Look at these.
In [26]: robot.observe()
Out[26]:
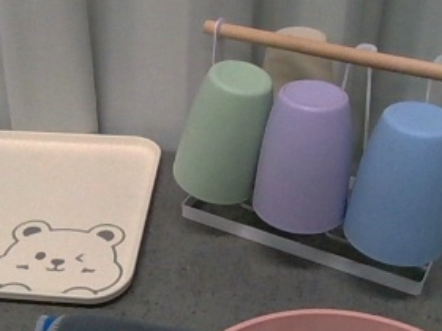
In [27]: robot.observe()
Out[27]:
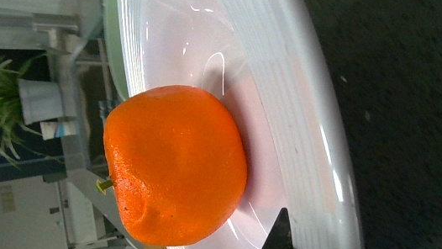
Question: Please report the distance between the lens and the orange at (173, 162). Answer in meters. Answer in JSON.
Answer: {"result_m": 0.128}

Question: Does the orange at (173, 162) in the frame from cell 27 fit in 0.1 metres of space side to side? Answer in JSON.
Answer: {"result": true}

